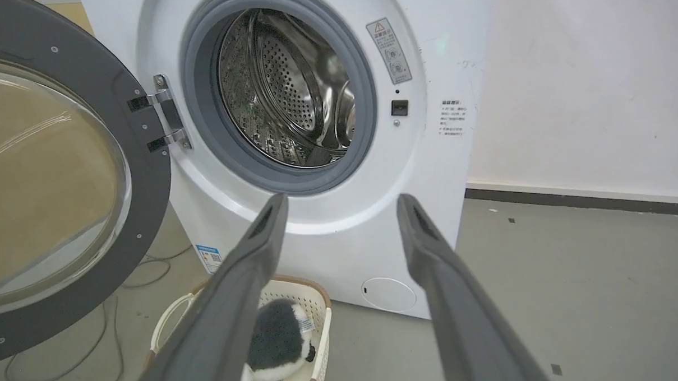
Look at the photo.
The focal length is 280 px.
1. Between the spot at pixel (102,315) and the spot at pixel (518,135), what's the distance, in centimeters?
130.4 cm
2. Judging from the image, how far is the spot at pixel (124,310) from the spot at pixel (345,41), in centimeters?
88.5 cm
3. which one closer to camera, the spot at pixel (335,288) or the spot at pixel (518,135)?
The spot at pixel (335,288)
